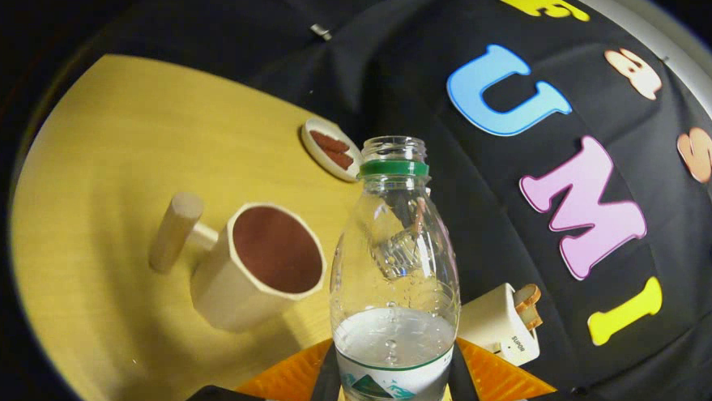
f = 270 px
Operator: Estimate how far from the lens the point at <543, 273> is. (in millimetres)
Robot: 526 millimetres
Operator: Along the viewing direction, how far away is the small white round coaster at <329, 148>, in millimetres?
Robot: 632 millimetres
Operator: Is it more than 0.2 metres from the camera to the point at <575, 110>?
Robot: Yes
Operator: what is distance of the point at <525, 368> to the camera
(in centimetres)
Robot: 50.5 centimetres
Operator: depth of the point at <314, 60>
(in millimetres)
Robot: 871 millimetres
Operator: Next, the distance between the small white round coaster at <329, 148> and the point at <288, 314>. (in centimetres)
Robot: 47.8 centimetres
